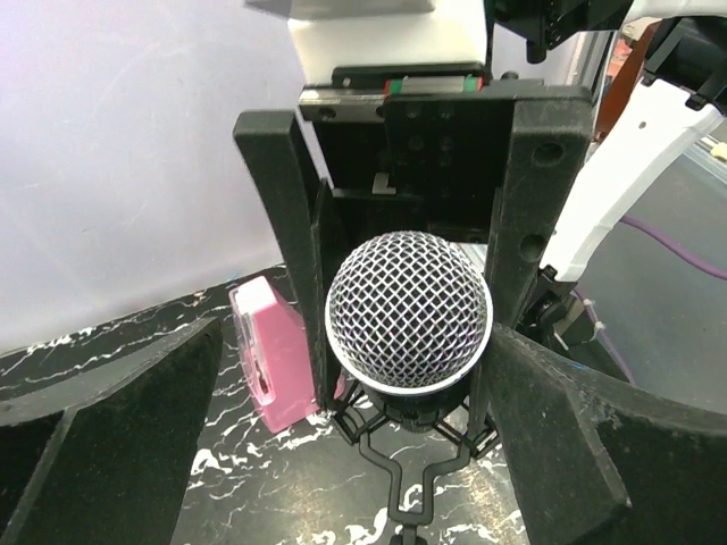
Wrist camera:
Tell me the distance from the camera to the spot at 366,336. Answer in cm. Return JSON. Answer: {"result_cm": 12.6}
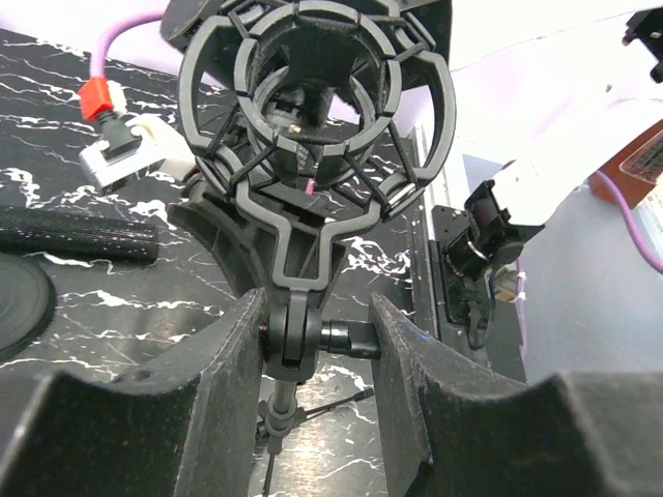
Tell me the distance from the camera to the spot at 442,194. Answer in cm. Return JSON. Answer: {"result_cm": 67.7}
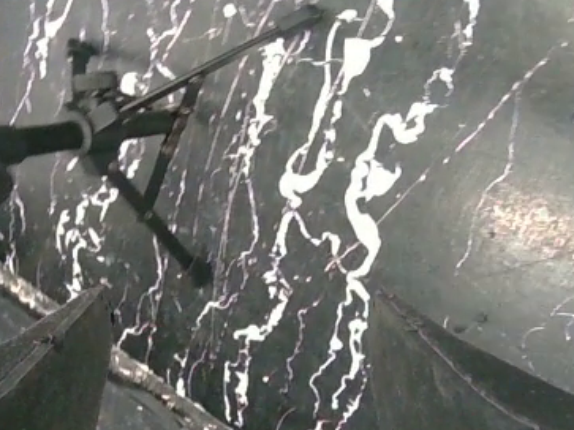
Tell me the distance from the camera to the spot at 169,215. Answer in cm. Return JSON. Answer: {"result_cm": 39.7}
